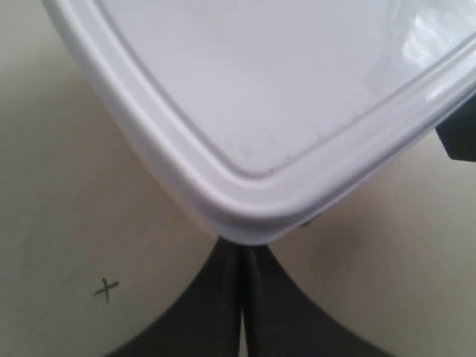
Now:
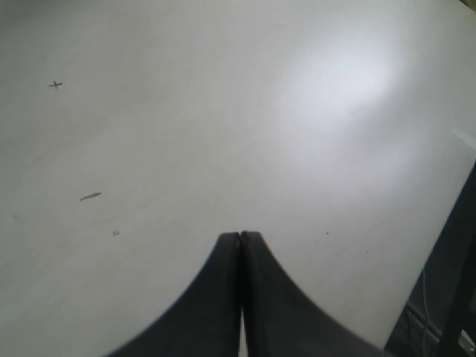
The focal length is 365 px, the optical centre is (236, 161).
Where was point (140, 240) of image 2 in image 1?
out of view
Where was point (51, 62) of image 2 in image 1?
[99, 221]
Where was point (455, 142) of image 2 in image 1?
out of view
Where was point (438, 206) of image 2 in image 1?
out of view
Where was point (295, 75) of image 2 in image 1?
out of view
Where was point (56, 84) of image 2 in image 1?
[107, 287]
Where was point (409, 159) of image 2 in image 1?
out of view
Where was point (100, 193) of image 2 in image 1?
out of view
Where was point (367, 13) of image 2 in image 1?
out of view
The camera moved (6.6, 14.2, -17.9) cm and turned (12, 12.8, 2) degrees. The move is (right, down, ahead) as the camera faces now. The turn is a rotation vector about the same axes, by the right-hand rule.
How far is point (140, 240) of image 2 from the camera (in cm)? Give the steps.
Match in image 1: out of view, so can't triangulate
Depth ~ 24.8 cm
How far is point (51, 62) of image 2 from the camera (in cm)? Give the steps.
Match in image 1: (99, 221)
Lens distortion: small
Without the rotation = (99, 221) rotated by (-12, -12.8, -2) degrees = (-14, 325)
Parallax in y = 325 - 62 = 263 px
Pixels from centre = 325 - 161 = 164 px
Depth = (focal length * move down - pixels from centre * move ahead) / parallax = (365 * 14.2 - 164 * (-17.9)) / 263 = (5183 - (-2935.6)) / 263 = 8118.6 / 263 = 30.9 cm
